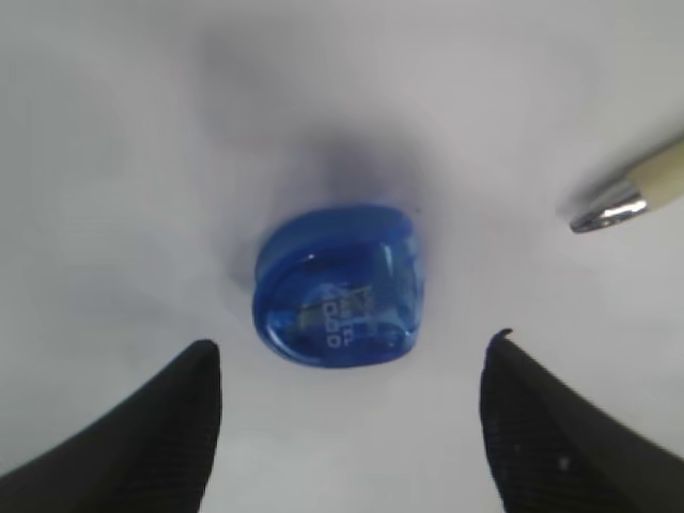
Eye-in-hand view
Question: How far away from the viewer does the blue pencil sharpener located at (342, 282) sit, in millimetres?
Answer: 114 mm.

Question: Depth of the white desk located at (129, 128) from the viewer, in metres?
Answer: 0.114 m.

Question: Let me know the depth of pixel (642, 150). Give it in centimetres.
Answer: 12.9 cm.

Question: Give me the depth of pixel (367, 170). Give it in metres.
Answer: 0.124 m.

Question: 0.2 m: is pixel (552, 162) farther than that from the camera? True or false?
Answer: False.

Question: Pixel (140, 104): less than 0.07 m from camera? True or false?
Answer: False.

